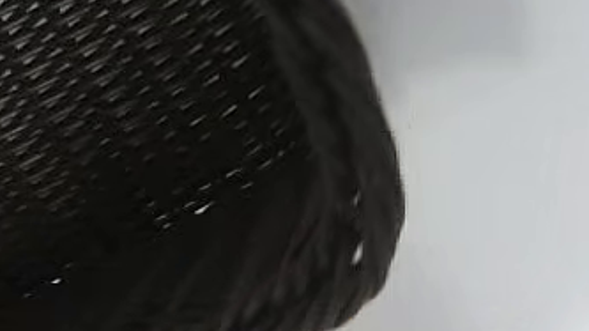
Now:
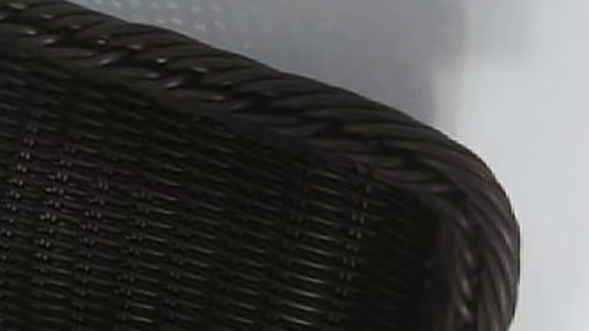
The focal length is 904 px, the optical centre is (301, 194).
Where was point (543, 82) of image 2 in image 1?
[539, 79]
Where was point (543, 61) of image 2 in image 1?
[539, 57]
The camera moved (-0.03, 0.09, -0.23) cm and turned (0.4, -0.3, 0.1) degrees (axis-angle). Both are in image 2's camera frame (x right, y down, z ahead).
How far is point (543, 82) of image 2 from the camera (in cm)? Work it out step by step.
In image 1: (539, 79)
Lens distortion: small
With the camera's turn undone = (539, 79) rotated by (-0.4, 0.3, -0.1) degrees = (544, 85)
Parallax in y = 85 - 82 = 3 px, too small to triangulate
Depth by eye: about 30.1 cm
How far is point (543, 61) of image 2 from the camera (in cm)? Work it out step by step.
In image 1: (539, 57)
Lens distortion: small
With the camera's turn undone = (539, 57) rotated by (-0.4, 0.3, -0.1) degrees = (544, 63)
Parallax in y = 63 - 61 = 2 px, too small to triangulate
Depth by eye: about 30.1 cm
